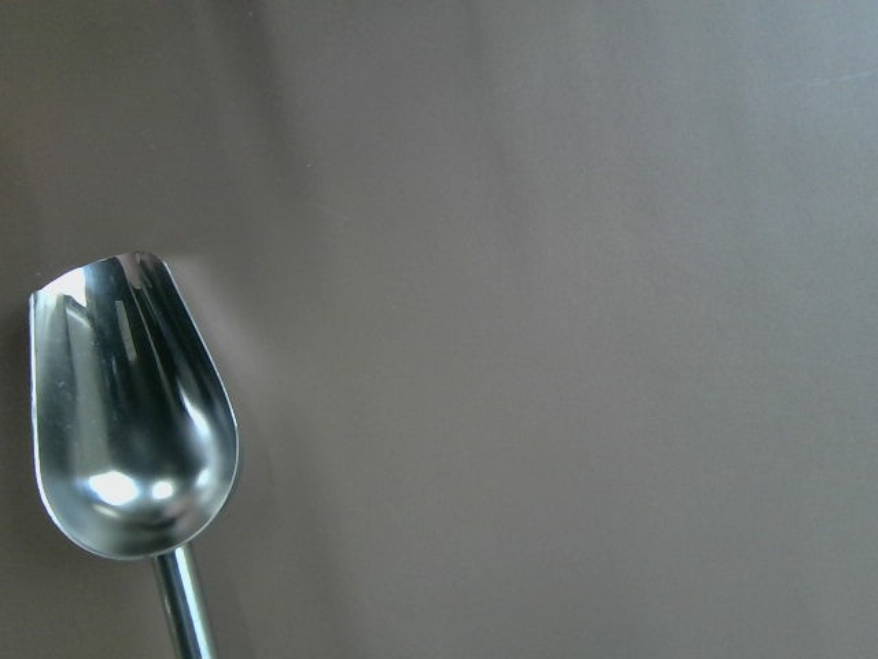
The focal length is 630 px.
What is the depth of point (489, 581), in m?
0.354
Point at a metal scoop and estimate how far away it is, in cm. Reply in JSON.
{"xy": [135, 431], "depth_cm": 31.3}
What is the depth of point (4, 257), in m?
0.327
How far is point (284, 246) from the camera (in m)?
0.332
